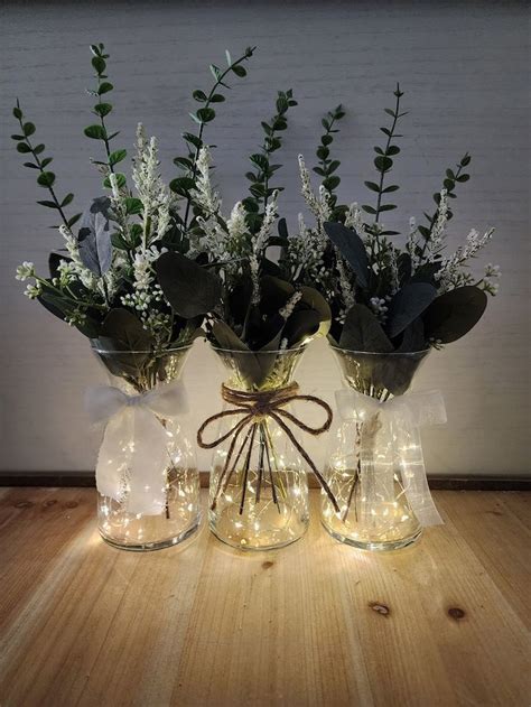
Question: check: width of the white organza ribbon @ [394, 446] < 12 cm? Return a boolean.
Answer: true

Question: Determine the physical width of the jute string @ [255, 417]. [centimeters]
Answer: about 10.7 cm

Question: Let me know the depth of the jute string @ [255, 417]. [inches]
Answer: about 21.3 in

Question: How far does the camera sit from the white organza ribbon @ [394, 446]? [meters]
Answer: about 0.530 m

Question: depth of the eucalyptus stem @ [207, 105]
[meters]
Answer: about 0.528 m

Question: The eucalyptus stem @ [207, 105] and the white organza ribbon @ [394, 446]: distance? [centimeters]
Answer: about 30.4 cm

